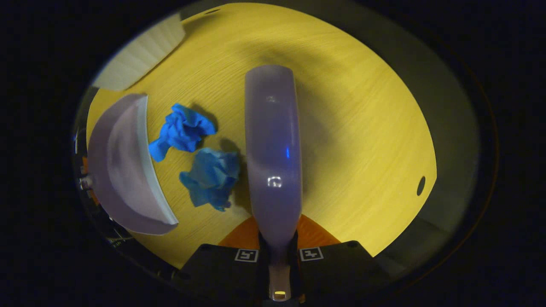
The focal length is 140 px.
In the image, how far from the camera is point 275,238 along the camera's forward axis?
3.38 inches

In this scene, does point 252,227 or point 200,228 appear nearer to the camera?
point 252,227

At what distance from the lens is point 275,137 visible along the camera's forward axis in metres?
0.084

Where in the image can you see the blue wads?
(183,130)

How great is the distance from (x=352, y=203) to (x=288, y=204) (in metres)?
0.120

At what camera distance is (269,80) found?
0.082 m

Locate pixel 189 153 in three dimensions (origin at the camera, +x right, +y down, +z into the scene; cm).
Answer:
(-9.3, -0.4, 13.0)

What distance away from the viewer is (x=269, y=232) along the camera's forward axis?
8.6 centimetres

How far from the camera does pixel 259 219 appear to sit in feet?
0.293

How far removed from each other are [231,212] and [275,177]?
0.095 m

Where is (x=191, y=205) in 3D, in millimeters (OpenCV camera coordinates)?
(-102, 68, 137)

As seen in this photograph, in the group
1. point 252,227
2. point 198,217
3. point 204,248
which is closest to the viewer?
point 204,248

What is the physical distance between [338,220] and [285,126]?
0.530ft

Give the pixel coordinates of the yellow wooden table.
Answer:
(362, 127)

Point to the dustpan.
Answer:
(119,170)

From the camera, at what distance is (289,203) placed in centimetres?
8.7

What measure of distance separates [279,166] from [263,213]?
0.130ft

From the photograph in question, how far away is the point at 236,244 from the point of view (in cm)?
7.5

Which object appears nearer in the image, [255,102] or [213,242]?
[255,102]

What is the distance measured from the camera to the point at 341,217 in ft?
0.502

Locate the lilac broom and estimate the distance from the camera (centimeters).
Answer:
(273, 140), 8.4 centimeters
